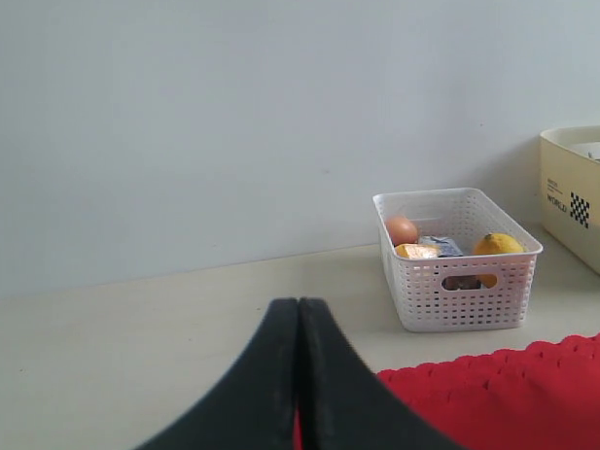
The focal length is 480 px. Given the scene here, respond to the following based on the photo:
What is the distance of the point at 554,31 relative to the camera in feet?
2.055

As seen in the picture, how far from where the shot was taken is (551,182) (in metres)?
0.684

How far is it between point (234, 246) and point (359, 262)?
0.177 meters

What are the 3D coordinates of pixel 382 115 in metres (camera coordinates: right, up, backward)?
(0.110, 0.147, -0.634)

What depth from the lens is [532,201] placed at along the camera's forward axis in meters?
0.734

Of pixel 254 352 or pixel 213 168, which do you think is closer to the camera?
pixel 254 352

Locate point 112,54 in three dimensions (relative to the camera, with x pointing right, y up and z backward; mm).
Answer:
(-216, 196, -547)

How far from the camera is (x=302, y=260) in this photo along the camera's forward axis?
2.273 feet

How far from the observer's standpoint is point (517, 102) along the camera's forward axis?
2.166ft

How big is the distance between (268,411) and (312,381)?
0.044ft

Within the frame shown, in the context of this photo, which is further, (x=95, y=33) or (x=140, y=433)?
(x=95, y=33)

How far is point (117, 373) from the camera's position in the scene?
49.7cm

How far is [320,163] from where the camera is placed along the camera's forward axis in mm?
647

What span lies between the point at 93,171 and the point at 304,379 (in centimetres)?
57.8

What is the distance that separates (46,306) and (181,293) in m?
0.178

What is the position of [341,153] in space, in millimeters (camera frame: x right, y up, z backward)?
(57, 98, -647)

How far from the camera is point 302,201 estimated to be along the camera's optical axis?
2.190 ft

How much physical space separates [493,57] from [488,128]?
0.313ft

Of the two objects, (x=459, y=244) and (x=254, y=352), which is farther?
(x=459, y=244)

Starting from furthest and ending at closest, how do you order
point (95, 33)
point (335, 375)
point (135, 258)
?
point (135, 258) → point (95, 33) → point (335, 375)

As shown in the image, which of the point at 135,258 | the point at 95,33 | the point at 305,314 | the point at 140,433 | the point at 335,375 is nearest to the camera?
the point at 335,375

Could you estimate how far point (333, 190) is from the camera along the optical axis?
66.8 centimetres

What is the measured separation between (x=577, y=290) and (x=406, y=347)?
0.234 meters
